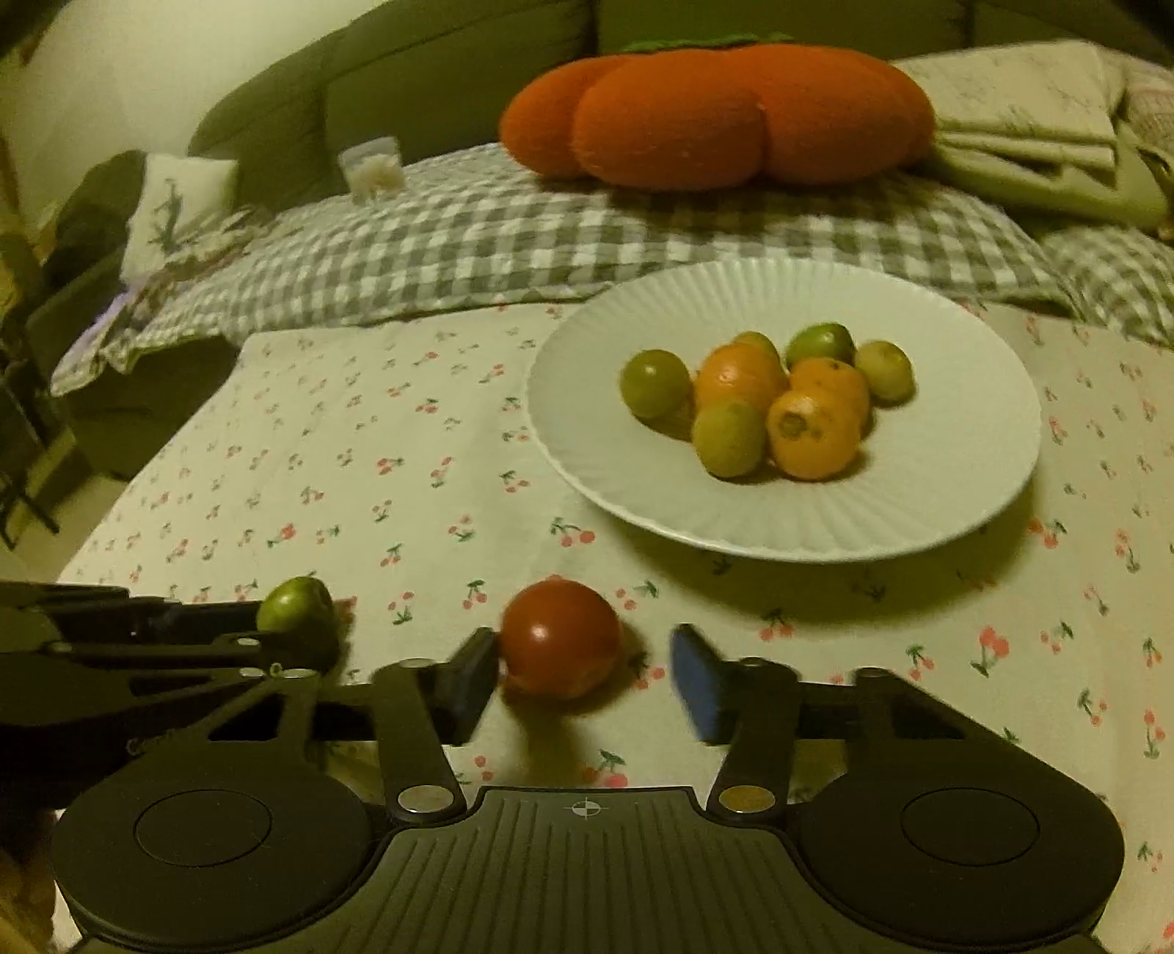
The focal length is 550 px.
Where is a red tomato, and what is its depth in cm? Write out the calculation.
Pixel: (562, 637)
Edges: (563, 578), (563, 702)
Size in the image = 702 - 578 = 124 px
True size ≈ 3.6 cm
Depth = focal length × true size / size in the image = 550 × 3.6 / 124 = 16.0 cm
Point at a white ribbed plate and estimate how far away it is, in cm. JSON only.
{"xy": [954, 470], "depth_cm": 15.8}
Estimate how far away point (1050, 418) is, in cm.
19.7
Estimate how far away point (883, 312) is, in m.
0.231
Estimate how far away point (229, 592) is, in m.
0.221
